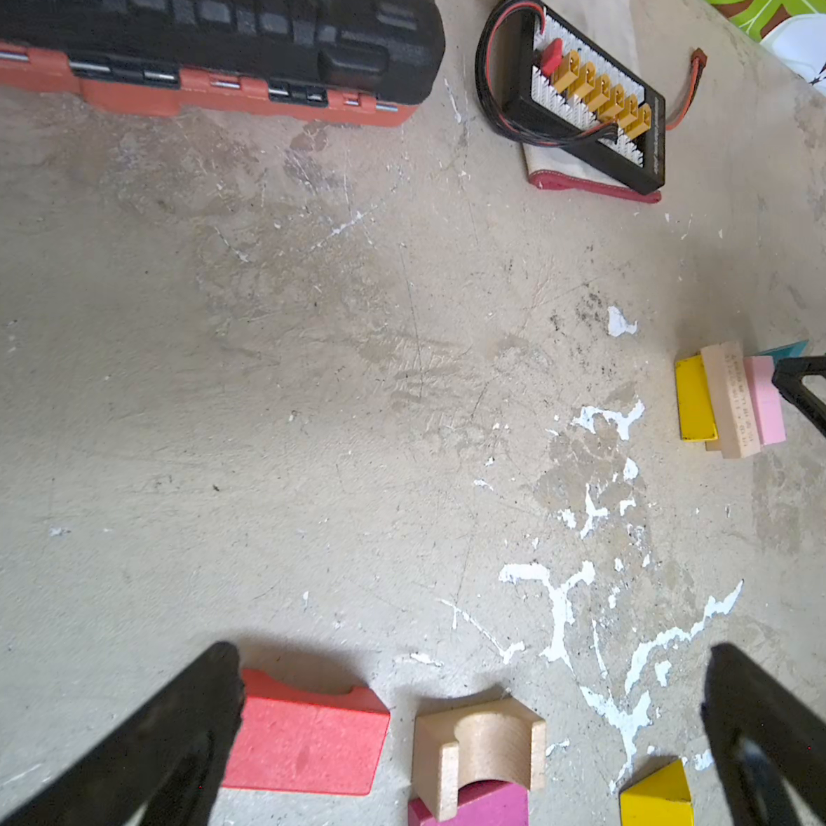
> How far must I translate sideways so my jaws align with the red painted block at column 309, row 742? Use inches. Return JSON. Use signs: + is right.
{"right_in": -2.4}
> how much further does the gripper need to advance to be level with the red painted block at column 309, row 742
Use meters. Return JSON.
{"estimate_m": 0.049}
